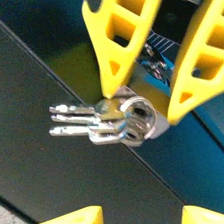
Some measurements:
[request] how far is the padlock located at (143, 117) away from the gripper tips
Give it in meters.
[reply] 0.041 meters
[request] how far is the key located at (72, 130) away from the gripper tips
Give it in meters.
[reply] 0.046 meters
